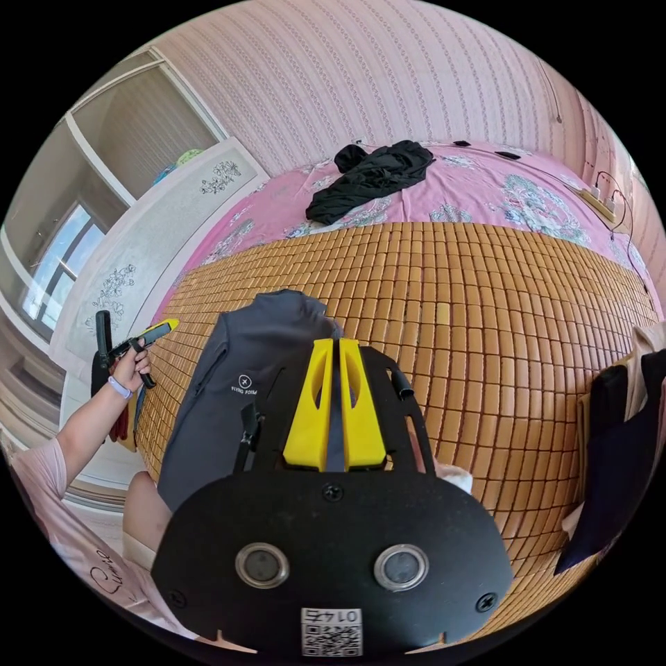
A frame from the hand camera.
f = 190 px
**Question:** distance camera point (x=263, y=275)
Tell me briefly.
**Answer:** Roughly 49.8 cm from the viewpoint.

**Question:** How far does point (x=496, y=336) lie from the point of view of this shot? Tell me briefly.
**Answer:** It's 21.9 cm away.

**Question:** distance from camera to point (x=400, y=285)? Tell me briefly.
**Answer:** Approximately 31.6 cm.

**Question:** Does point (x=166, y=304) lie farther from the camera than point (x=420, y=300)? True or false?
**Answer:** True

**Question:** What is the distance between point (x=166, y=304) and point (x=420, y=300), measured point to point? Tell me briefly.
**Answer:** Close to 115.1 cm.

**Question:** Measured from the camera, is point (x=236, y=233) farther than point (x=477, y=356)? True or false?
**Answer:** True

